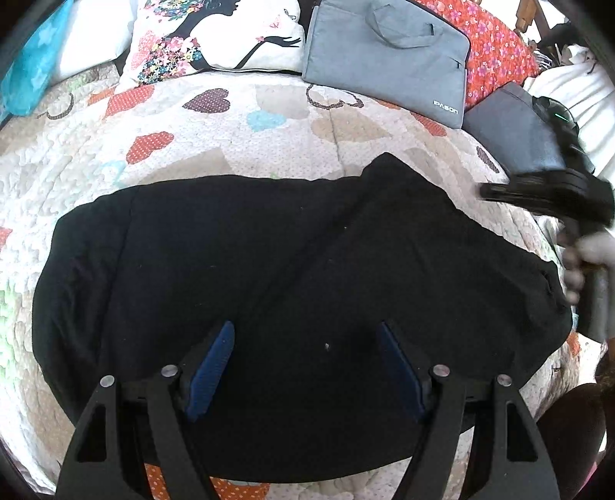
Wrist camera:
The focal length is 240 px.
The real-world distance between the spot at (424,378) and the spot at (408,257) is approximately 117 mm.
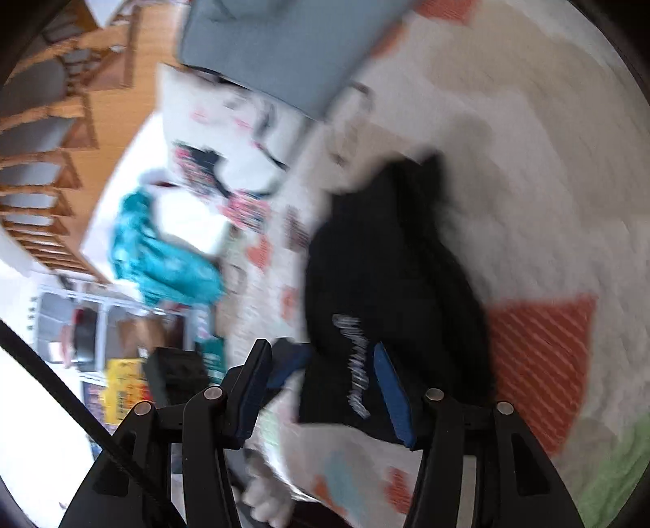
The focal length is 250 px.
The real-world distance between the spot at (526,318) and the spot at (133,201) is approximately 883 mm.
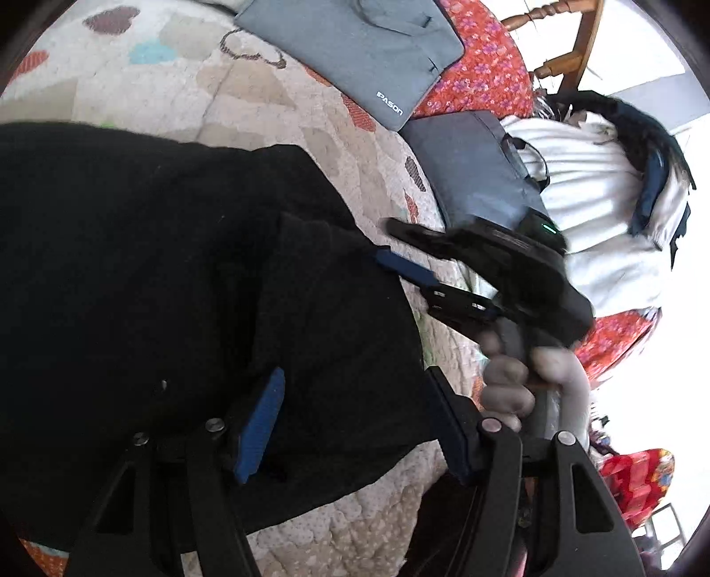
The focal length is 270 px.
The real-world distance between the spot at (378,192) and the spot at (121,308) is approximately 312 mm.
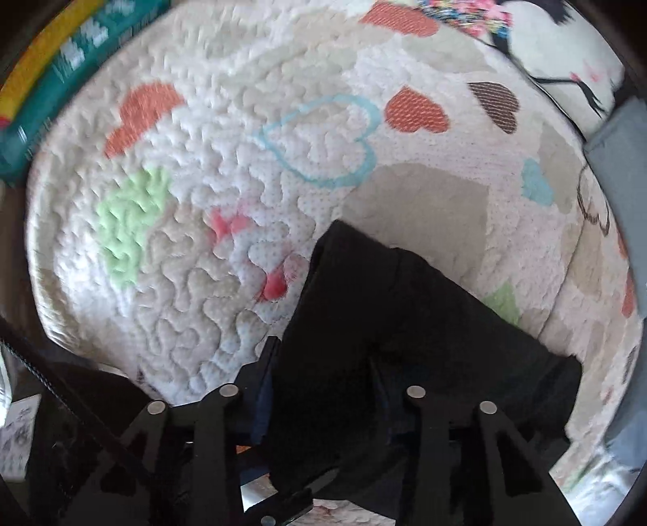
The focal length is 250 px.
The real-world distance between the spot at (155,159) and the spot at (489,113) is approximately 276 mm.
